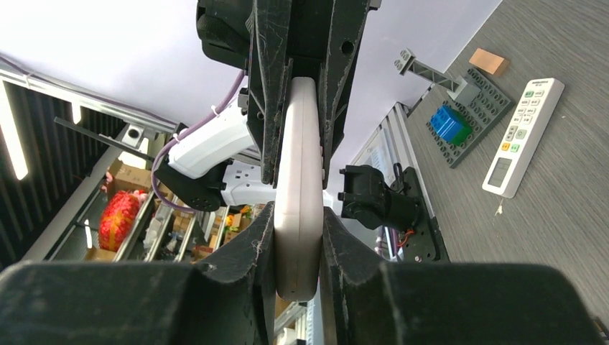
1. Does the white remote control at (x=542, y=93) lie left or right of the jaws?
Right.
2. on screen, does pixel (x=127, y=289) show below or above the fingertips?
Below.
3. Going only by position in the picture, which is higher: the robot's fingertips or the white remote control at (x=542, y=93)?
The white remote control at (x=542, y=93).
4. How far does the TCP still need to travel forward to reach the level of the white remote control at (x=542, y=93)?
22.3 centimetres.
